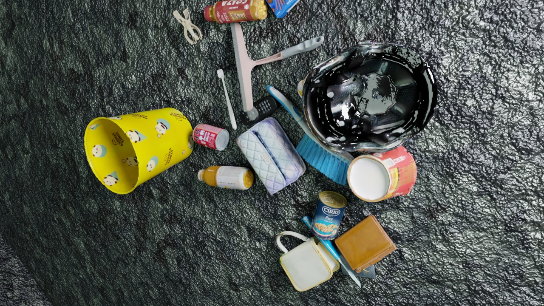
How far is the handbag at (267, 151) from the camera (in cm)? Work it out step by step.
Edges: (253, 125), (291, 183)
Physical size parallel to the image plane ≈ 19.3 cm
Size in pixels = sqrt((291 - 253)^2 + (183 - 125)^2) = 69 px
Focal length ≈ 390 px
Distance from the camera = focal length * physical size / size in pixels = 390 * 19.3 / 69 = 109.1 cm
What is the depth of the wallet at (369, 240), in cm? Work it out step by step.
Edges: (345, 258), (384, 230)
Physical size parallel to the image plane ≈ 12.6 cm
Size in pixels = sqrt((384 - 345)^2 + (258 - 230)^2) = 48 px
Distance from the camera = focal length * physical size / size in pixels = 390 * 12.6 / 48 = 102.4 cm
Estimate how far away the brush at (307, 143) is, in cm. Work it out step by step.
Edges: (266, 87), (349, 163)
Physical size parallel to the image plane ≈ 29.1 cm
Size in pixels = sqrt((349 - 266)^2 + (163 - 87)^2) = 113 px
Distance from the camera = focal length * physical size / size in pixels = 390 * 29.1 / 113 = 100.4 cm
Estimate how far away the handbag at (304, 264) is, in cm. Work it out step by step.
Edges: (283, 231), (315, 286)
Physical size parallel to the image plane ≈ 18.6 cm
Size in pixels = sqrt((315 - 283)^2 + (286 - 231)^2) = 64 px
Distance from the camera = focal length * physical size / size in pixels = 390 * 18.6 / 64 = 113.3 cm
